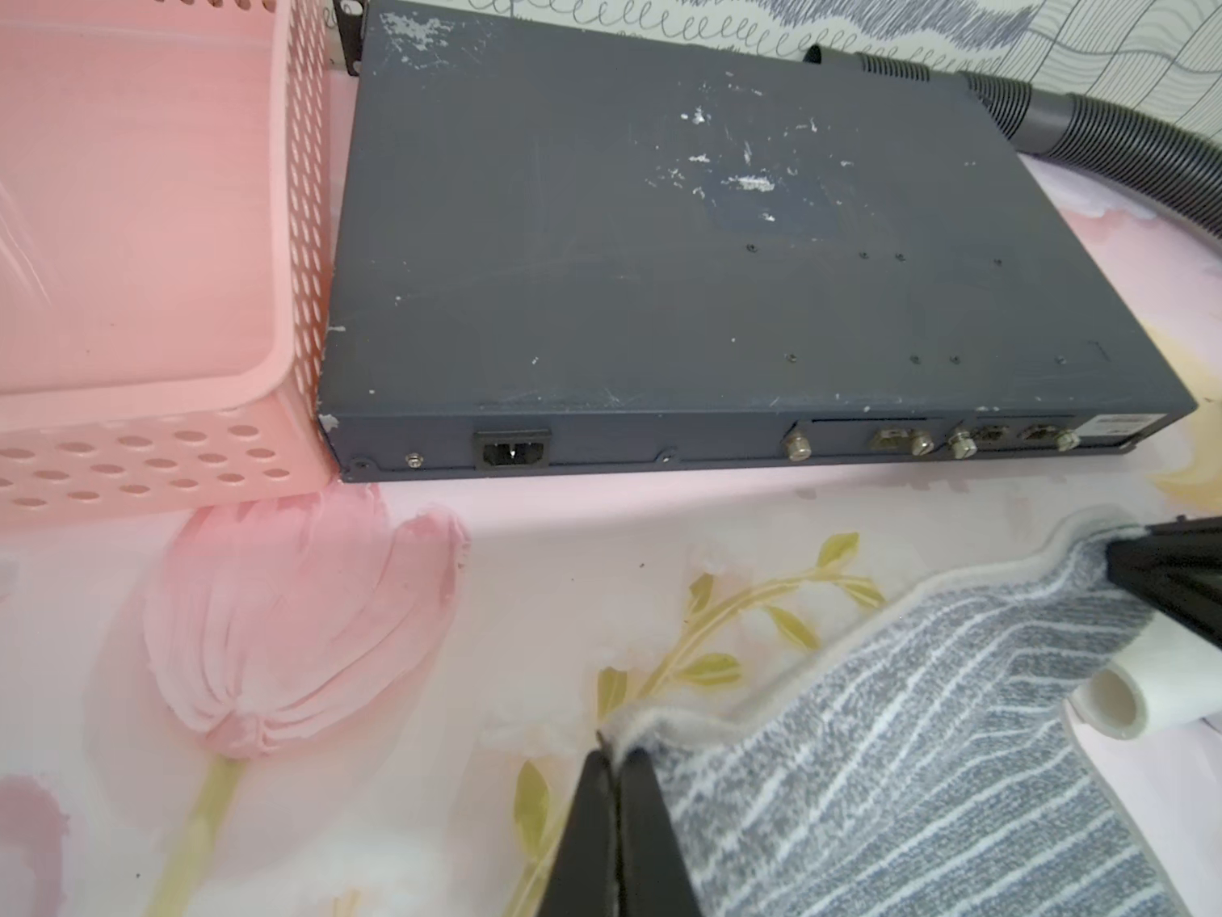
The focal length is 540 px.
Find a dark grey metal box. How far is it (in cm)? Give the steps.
Position in the image: (678, 257)
Edges: (339, 236), (1150, 342)
Apparent span = sqrt((1150 - 339)**2 + (342 - 236)**2) = 818 px
Physical span ~ 43.6 cm
Distance = focal length * physical span / apparent span = 540 * 43.6 / 818 = 28.8 cm
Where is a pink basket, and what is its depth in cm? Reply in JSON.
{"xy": [91, 267], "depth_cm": 25.6}
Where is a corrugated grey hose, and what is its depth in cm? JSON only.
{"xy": [1190, 170], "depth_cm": 44.9}
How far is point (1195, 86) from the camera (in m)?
0.52
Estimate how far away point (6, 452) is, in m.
0.16
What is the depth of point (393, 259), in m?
0.24
